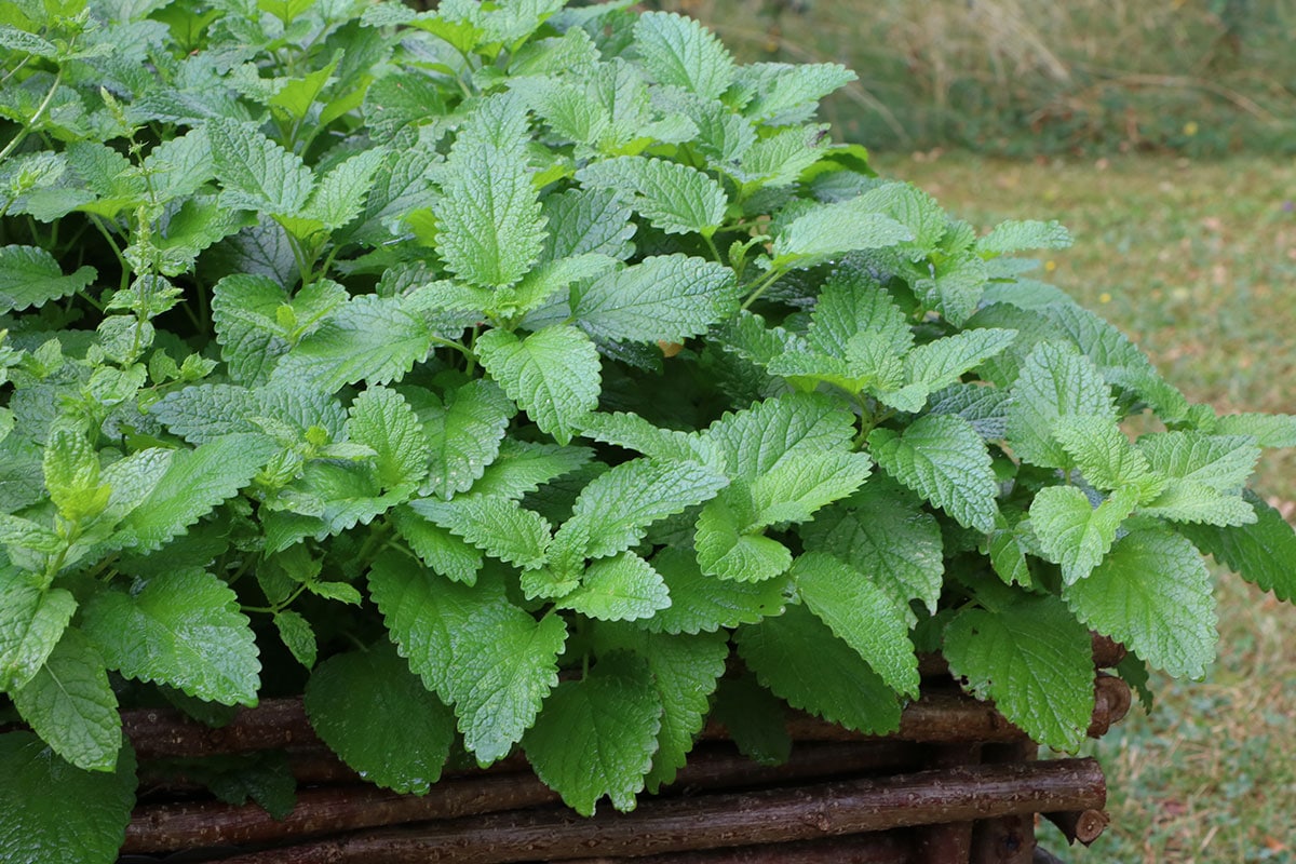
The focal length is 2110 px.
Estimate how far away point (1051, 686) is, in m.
0.872
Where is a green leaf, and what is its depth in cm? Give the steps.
Position in the image: (471, 649)
Opposite edges: (377, 558), (536, 716)
Span in pixels = √((536 − 377)² + (716 − 558)²) = 224 px
Physical span ≈ 8.5 cm
Distance = focal length × physical span / span in pixels = 2110 × 8.5 / 224 = 80.1 cm
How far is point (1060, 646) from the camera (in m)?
0.879
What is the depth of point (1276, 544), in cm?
90.3
